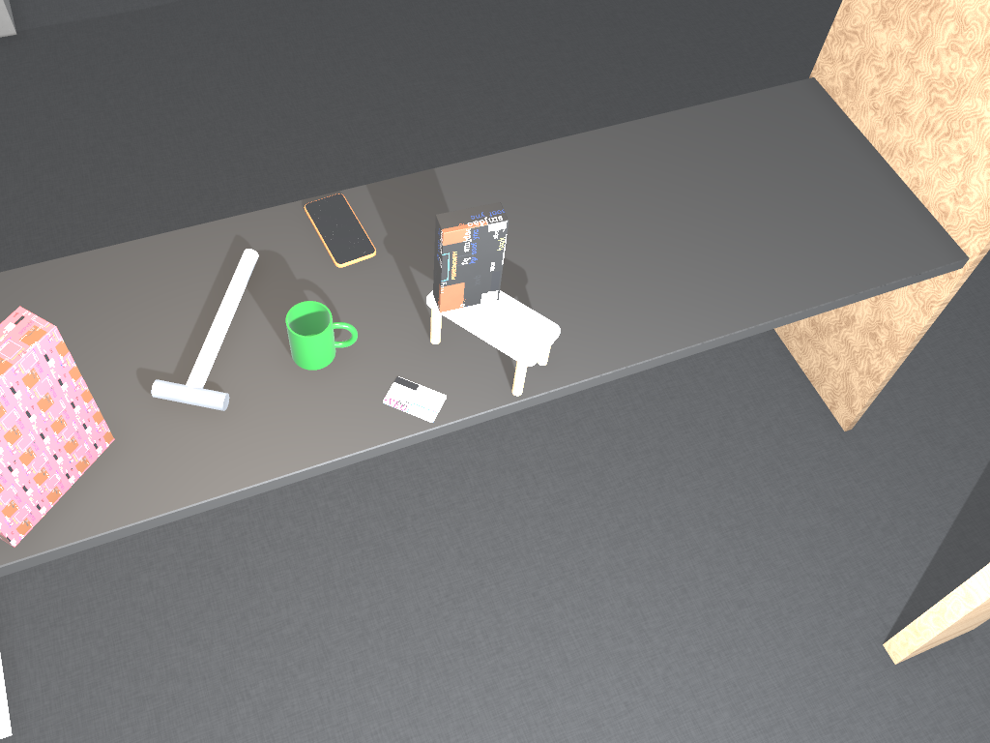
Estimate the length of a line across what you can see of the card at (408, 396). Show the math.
True size ≈ 8.4 cm
Edge pixels: (390, 389), (439, 409)
Size in pixels = √((439 - 390)² + (409 - 389)²) = 53 px
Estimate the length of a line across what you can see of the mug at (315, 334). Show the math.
True size ≈ 9.7 cm
Edge pixels: (292, 306), (333, 355)
Size in pixels = √((333 - 292)² + (355 - 306)²) = 64 px
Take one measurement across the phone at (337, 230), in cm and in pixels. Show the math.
True size ≈ 7.4 cm
Edge pixels: (321, 240), (357, 220)
Size in pixels = √((357 - 321)² + (240 - 220)²) = 41 px
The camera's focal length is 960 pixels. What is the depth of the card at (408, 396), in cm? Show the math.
Depth = focal length × true size / size in pixels = 960 × 8.4 / 53 = 152.2 cm
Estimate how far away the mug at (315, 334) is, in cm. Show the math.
Depth = focal length × true size / size in pixels = 960 × 9.7 / 64 = 145.5 cm
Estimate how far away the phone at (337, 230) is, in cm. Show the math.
Depth = focal length × true size / size in pixels = 960 × 7.4 / 41 = 173.3 cm
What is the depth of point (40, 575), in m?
1.907
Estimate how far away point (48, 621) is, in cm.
185.8
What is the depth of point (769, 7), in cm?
313.0
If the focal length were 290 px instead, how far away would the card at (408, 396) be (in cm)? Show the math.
Depth = focal length × true size / size in pixels = 290 × 8.4 / 53 = 46.0 cm
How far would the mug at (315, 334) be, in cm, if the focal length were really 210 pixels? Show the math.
Depth = focal length × true size / size in pixels = 210 × 9.7 / 64 = 31.8 cm
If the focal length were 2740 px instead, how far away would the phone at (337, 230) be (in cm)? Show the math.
Depth = focal length × true size / size in pixels = 2740 × 7.4 / 41 = 494.5 cm
